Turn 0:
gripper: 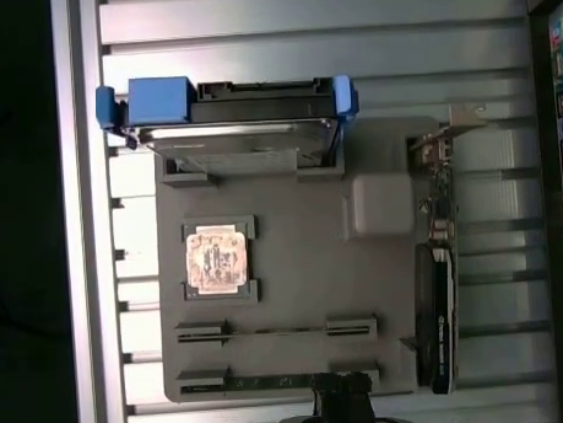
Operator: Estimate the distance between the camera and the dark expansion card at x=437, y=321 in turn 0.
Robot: 284 millimeters
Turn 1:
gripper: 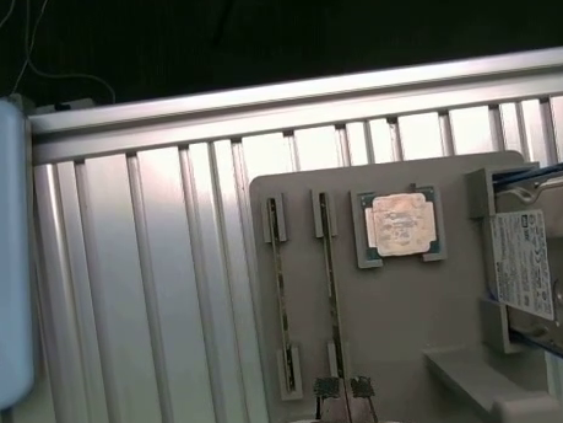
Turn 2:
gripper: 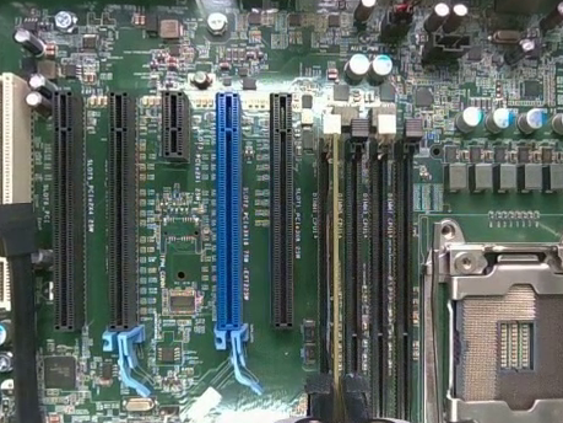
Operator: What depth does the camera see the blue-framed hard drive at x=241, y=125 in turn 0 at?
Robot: 223 millimeters
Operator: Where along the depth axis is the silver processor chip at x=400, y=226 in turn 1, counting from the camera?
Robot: 341 millimeters
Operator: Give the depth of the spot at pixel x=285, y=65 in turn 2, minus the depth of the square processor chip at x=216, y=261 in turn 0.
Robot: -154 millimeters
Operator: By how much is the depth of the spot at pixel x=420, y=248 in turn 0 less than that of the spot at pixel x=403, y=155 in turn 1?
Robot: 51 millimeters
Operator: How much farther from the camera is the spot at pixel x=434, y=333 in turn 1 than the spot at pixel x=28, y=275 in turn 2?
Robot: 169 millimeters
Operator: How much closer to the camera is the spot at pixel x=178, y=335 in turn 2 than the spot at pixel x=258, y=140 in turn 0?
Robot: 47 millimeters
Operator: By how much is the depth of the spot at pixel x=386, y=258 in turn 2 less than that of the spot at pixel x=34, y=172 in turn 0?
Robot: 1040 millimeters
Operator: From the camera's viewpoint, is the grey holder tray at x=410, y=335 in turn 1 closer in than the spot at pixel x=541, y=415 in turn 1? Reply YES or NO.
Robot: NO
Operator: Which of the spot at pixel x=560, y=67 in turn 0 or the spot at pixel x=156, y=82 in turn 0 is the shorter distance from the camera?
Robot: the spot at pixel x=156, y=82 in turn 0
